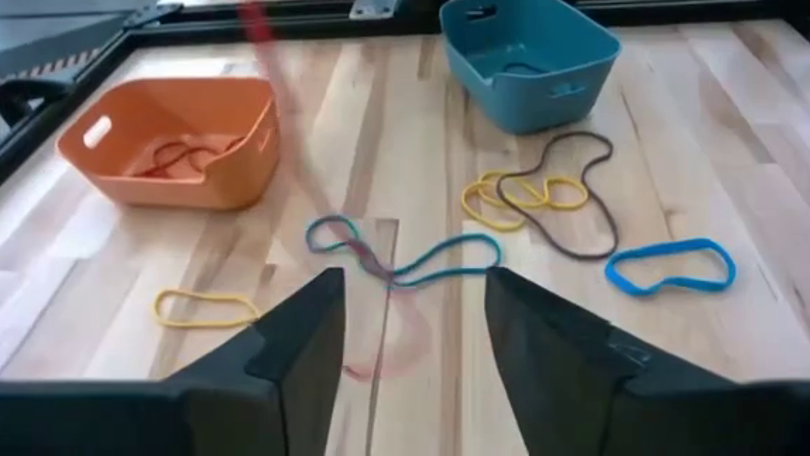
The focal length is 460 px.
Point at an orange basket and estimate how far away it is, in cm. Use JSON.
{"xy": [171, 144], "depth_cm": 40.6}
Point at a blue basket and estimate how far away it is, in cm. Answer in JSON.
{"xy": [532, 54], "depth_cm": 44.6}
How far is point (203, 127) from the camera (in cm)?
40.5
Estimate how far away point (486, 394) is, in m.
0.23
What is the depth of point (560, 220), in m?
0.31
